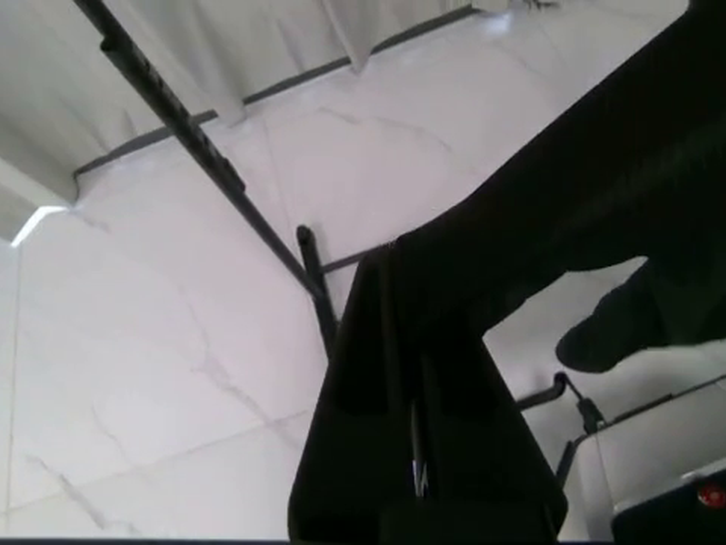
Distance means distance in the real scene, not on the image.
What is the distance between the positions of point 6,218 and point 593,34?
1.674 metres

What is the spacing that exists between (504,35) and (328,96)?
1.666ft

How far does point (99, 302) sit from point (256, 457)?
61.2 cm

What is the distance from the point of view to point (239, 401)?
42.83 inches

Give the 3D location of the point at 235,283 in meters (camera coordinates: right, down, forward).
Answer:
(-0.315, 0.028, 1.214)

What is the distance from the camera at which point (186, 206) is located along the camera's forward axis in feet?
4.398

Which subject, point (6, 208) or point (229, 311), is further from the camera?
point (6, 208)

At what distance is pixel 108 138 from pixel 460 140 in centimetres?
100.8

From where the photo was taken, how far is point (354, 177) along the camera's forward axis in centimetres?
127.1

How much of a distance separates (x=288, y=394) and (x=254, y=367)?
10.5 cm

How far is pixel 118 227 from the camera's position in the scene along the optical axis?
1358 mm

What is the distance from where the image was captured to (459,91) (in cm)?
131.4

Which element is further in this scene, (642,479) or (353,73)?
(353,73)

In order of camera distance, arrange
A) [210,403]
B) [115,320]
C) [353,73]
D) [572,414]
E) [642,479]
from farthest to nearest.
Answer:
[353,73]
[115,320]
[210,403]
[572,414]
[642,479]

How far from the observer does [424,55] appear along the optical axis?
138.8 centimetres

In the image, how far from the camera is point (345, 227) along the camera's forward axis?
47.89 inches

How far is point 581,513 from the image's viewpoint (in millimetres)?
677

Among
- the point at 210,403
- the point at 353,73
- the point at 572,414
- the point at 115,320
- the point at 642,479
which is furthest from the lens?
the point at 353,73

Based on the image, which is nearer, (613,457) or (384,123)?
(613,457)

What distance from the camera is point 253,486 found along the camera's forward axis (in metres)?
1.007

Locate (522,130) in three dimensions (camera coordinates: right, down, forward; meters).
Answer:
(0.392, -0.348, 1.224)

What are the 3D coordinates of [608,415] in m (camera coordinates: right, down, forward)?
(0.462, 0.269, 0.933)

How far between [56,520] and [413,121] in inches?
49.53
